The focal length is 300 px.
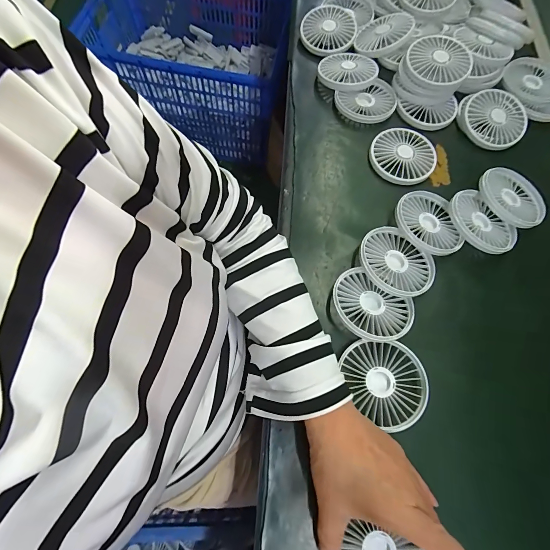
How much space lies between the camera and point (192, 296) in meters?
0.22

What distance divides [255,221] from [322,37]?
0.40 metres

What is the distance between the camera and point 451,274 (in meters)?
0.37

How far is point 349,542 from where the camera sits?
26.7 cm

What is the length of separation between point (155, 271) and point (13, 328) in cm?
7.5

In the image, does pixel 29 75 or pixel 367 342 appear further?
pixel 367 342

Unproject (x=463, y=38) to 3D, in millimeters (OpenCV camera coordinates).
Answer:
(275, -346, 443)

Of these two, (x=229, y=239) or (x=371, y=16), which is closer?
(x=229, y=239)

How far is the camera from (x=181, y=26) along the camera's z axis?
113.0 cm

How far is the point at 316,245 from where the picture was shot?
0.37m

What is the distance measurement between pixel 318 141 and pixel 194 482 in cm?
45.3

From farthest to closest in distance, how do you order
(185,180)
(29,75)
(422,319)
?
(422,319) → (185,180) → (29,75)

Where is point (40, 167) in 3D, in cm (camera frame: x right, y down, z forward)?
(-10.8, -5.0, 13.9)

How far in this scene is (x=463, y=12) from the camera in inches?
19.95

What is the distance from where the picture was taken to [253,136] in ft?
3.61

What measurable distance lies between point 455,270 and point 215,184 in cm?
30.4

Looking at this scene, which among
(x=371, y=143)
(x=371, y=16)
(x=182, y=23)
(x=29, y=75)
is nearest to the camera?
(x=29, y=75)

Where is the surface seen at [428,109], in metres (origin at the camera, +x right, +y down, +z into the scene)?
(0.223, -0.240, 0.440)

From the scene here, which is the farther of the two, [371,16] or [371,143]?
[371,16]

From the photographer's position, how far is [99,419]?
17.3 cm

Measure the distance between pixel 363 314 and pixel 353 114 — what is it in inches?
11.33

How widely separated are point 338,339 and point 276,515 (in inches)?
6.83

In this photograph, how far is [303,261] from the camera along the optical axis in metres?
0.36
